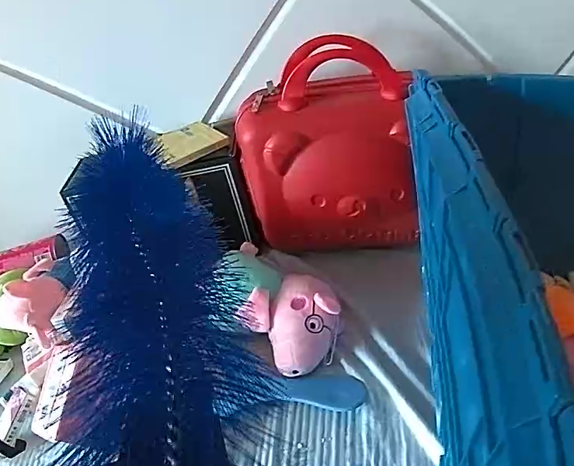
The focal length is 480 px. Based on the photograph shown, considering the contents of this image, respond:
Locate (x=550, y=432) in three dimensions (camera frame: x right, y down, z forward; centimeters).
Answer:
(11.4, 7.3, 16.3)

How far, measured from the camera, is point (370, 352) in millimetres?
564

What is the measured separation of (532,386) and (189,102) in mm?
666

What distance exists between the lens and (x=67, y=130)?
0.749 meters

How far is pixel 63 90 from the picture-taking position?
0.703 metres

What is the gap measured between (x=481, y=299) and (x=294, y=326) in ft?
1.091

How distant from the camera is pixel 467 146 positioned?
321 millimetres

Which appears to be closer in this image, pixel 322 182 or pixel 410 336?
pixel 410 336

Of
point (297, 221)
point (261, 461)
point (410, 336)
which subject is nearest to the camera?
point (261, 461)

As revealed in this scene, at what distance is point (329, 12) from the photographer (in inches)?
25.90

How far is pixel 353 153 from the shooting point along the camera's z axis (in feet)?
1.967

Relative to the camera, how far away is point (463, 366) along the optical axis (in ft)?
0.934

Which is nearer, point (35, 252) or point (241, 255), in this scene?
point (241, 255)

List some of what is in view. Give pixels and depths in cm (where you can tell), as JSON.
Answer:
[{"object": "open crate", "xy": [503, 365], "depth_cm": 20.8}, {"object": "long blue bristle brush", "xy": [154, 326]}]

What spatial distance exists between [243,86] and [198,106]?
8.0 centimetres

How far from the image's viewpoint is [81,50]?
0.665m

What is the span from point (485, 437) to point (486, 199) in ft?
0.452

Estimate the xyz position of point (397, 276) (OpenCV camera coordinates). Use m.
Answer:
(0.157, 0.057, 0.663)
